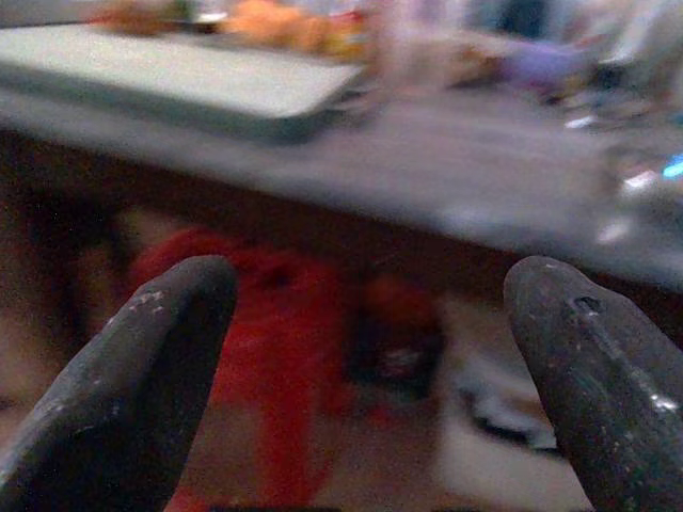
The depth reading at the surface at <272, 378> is 507 mm.
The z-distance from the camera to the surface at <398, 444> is 859 mm.
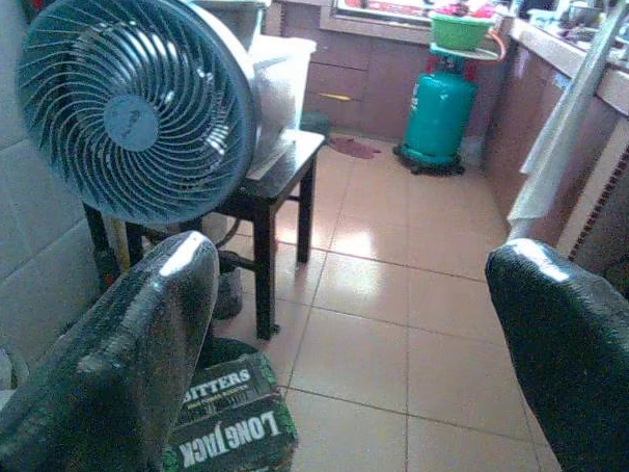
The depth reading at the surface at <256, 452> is 693 mm.
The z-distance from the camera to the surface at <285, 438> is 710 mm.
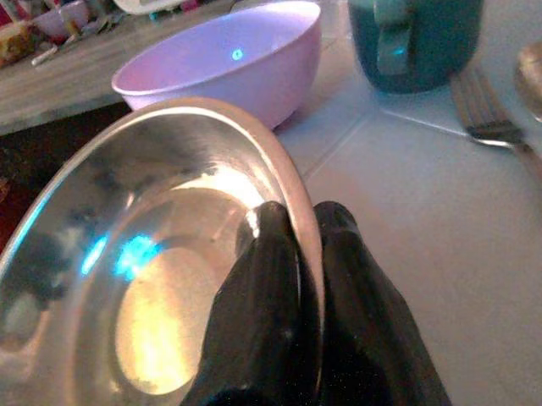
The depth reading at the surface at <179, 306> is 135 mm.
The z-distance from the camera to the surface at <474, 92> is 182 mm.
